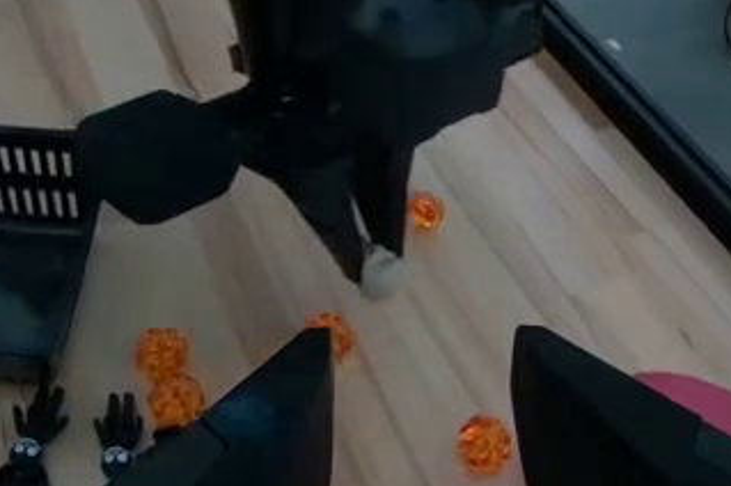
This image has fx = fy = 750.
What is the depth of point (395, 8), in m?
0.226
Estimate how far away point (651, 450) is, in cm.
6.8
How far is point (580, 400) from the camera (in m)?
0.080
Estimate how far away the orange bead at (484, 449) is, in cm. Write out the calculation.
True span ~ 2.5 cm
Opposite edges: (484, 416), (484, 475)
Apparent span = 475 - 416 = 59 px
Distance from the camera = focal length * true span / apparent span = 750 * 2.5 / 59 = 31.8 cm
